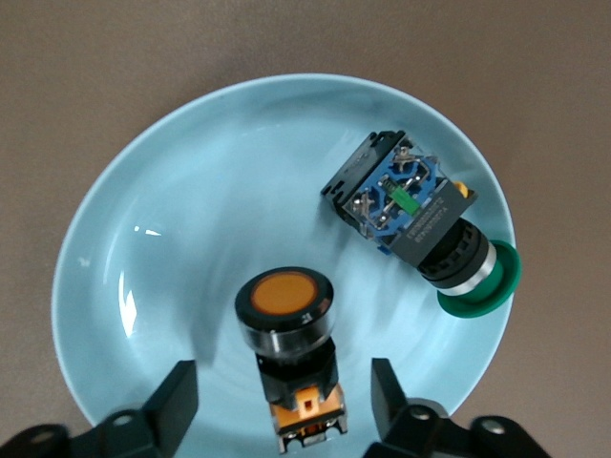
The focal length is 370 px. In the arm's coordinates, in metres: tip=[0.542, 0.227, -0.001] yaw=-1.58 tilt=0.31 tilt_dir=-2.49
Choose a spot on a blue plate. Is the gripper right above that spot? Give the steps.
Blue plate: at (208, 202)
Spot straight below the gripper: (285, 372)
Error right in the image ≈ -0.026 m
Error up in the image ≈ 0.078 m
Image right, in the arm's axes = (cos(yaw), sin(yaw)) = (cos(-1.58), sin(-1.58)) = (-0.009, -1.000)
Image up, in the arm's axes = (-sin(yaw), cos(yaw)) = (1.000, -0.009)
Move = error right × image right + error up × image up = -0.026 × (-0.009, -1.000) + 0.078 × (1.000, -0.009) = (0.078, 0.025) m
Target = tip + move = (0.542, 0.227) + (0.078, 0.025) = (0.620, 0.252) m
Length of the move = √(0.078² + 0.025²) = 0.082 m
Lined up (within 0.02 m)? 0.082 ≥ 0.02, so no
